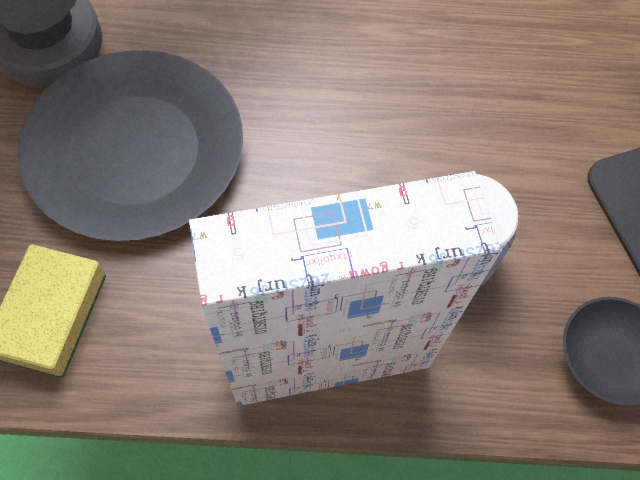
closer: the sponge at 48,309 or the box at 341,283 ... The box.
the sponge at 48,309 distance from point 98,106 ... 25.2 centimetres.
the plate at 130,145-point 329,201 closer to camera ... Point 329,201.
